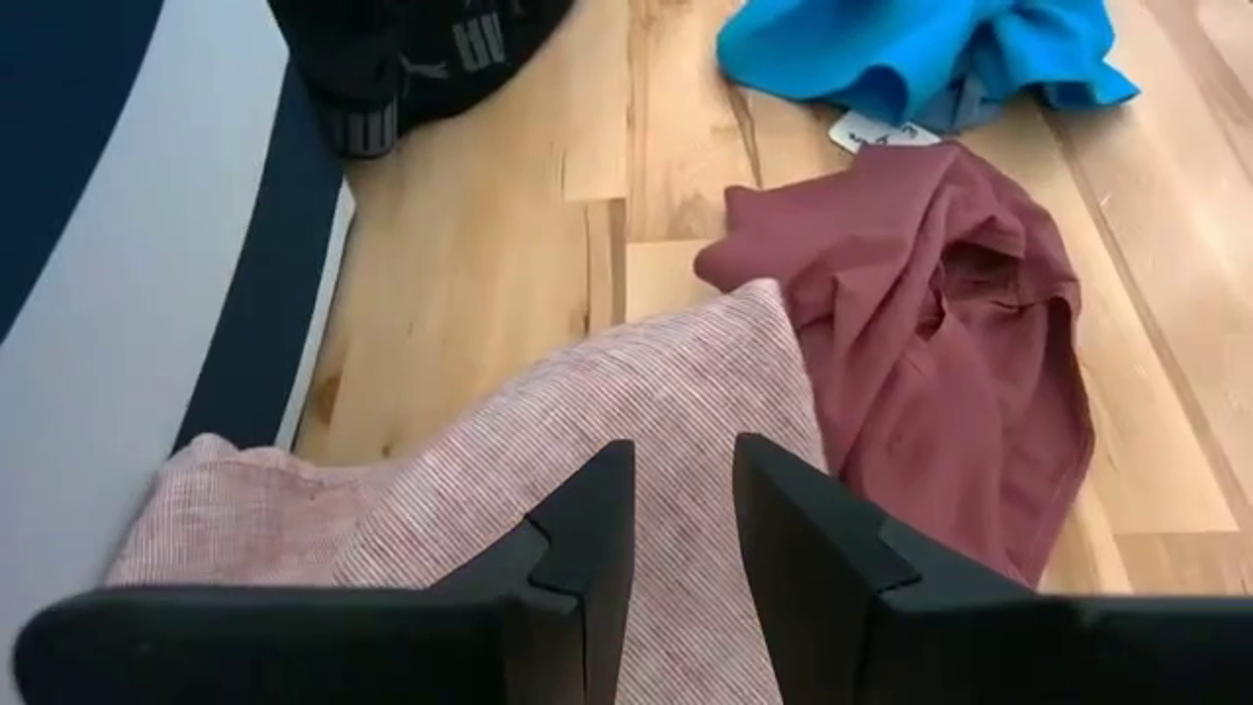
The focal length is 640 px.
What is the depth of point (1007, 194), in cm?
27.7
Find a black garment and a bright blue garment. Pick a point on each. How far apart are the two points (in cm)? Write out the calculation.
Black garment: pixel (402, 59), depth: about 33.2 cm
Bright blue garment: pixel (907, 59), depth: about 29.2 cm
Offset in the image plane: about 25.0 cm
Depth offset = 33.2 - 29.2 = 4.0 cm
Distance = sqrt(offset in the image plane^2 + depth offset^2) = sqrt(25.0^2 + 4.0^2) = 25.3 cm
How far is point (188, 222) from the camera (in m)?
0.183
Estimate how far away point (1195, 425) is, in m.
0.248
